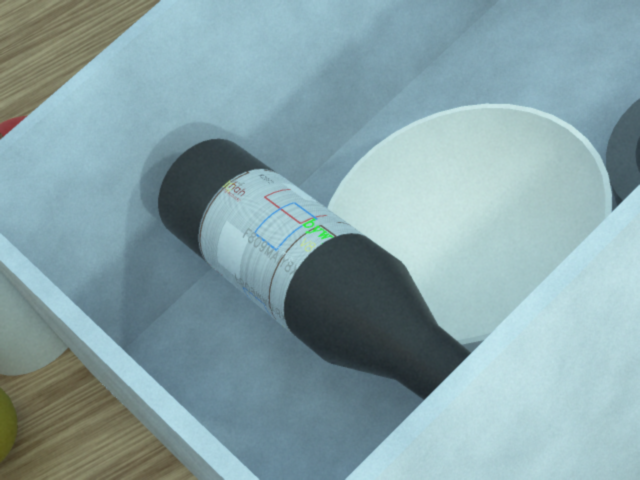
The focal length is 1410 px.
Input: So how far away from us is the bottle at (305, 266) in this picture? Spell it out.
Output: Sixty-six centimetres.
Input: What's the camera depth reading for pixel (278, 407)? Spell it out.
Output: Seventy-six centimetres.
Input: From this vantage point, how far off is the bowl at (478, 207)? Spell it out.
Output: Seventy-nine centimetres.
